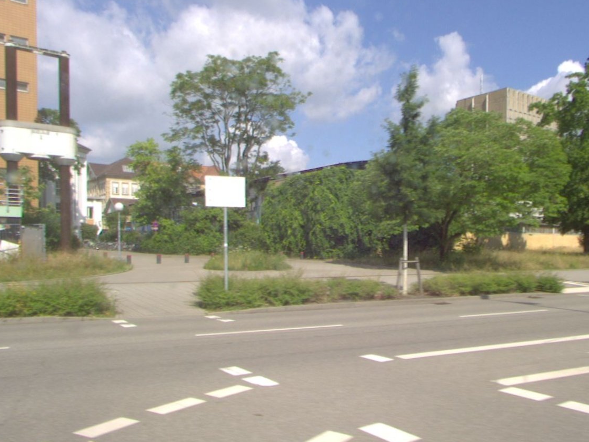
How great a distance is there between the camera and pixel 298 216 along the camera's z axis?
36.7 metres

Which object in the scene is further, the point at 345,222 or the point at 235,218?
the point at 235,218

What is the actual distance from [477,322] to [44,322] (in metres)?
9.38

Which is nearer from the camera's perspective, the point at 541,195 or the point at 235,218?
the point at 541,195

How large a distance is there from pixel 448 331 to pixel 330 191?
2457 cm

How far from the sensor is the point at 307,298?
567 inches

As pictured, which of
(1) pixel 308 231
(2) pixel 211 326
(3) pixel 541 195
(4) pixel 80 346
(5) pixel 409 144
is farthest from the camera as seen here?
(1) pixel 308 231

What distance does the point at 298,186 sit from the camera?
37464 millimetres

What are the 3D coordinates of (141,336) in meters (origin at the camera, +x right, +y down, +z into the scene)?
(-2.76, 2.03, 9.48)

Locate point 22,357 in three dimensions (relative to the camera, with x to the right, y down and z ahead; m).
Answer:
(-3.94, 1.92, 7.74)

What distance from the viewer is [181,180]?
5004 cm

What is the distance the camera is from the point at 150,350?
323 inches

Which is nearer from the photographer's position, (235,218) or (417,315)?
(417,315)

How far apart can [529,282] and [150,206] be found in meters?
41.0

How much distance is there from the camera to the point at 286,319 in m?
11.7

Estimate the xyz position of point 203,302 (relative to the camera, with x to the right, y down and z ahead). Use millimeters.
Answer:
(-2380, 2075, 13744)

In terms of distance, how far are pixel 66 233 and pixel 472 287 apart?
71.4 feet

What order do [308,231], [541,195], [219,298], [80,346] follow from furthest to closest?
[308,231] → [541,195] → [219,298] → [80,346]

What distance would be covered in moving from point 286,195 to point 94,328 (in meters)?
28.7

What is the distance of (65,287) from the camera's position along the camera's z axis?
12.3 meters

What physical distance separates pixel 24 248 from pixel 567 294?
21.2 metres

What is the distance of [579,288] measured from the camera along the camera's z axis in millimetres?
18859

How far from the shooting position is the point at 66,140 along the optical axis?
28.4m
